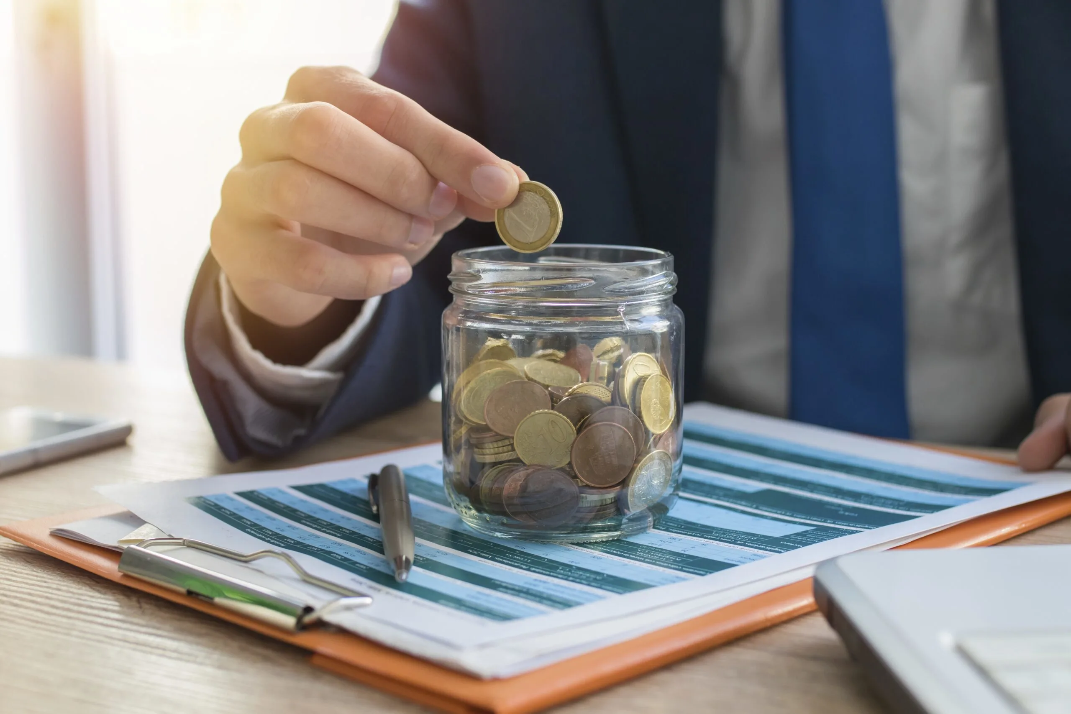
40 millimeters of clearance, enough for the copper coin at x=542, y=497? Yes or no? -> yes
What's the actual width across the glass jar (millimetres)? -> about 76 millimeters
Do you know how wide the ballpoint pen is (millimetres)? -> about 10 millimeters
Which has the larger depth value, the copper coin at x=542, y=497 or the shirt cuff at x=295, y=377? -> the shirt cuff
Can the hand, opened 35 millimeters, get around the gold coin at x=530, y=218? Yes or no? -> yes
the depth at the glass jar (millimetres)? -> about 435 millimeters
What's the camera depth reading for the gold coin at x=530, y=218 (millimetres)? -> about 465 millimeters
